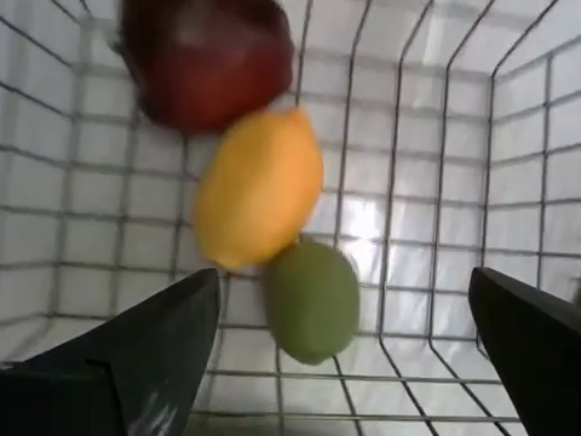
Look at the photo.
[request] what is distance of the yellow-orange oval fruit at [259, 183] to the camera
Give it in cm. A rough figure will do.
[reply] 17cm
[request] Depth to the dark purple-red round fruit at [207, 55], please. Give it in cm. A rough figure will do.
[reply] 16cm
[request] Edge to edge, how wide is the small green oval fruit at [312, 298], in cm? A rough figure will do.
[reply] 4cm
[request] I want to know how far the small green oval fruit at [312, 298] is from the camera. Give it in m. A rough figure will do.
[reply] 0.18m
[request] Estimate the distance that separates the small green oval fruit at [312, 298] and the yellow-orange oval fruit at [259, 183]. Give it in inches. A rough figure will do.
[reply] 2in
